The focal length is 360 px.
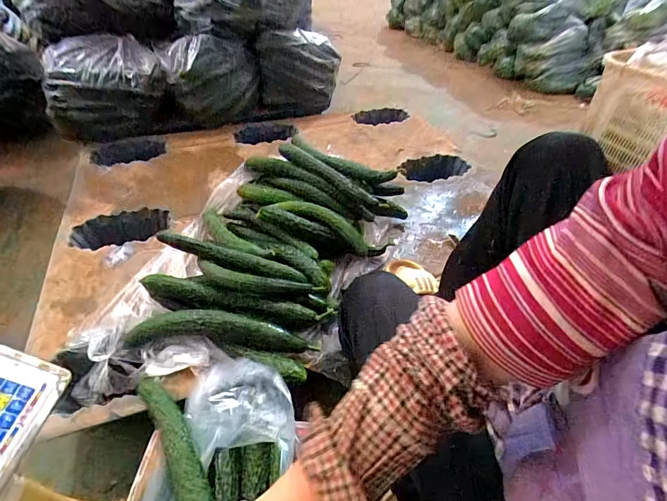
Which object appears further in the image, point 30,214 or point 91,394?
point 30,214

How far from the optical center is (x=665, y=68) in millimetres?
1233

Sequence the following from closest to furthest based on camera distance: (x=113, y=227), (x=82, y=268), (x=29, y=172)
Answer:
(x=82, y=268) < (x=113, y=227) < (x=29, y=172)

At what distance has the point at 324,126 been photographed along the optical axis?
4.546 ft

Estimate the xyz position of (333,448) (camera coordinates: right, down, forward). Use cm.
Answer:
(0.0, 14.6, 26.6)

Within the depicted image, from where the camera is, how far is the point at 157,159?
4.004 feet

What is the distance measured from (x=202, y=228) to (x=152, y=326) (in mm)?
348

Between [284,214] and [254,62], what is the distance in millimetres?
801

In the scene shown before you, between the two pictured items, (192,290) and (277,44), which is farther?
(277,44)

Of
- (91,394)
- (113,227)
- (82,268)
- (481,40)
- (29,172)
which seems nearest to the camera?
(91,394)

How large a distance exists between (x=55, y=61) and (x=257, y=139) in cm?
66.3

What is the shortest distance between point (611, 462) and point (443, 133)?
1.50 m

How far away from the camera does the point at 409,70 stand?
6.851ft

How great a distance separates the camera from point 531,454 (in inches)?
11.64

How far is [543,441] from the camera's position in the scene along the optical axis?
301 mm

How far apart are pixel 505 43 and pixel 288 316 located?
2.00 m

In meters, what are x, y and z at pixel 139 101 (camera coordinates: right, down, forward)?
(-0.680, -0.520, 1.256)

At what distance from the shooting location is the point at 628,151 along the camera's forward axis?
1.25m

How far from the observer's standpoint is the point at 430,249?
916 mm

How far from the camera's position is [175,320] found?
0.66 m

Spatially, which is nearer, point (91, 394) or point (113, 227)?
point (91, 394)

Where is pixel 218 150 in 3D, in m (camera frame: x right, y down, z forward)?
(-0.410, -0.356, 1.283)

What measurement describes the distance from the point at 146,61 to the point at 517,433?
1475 mm
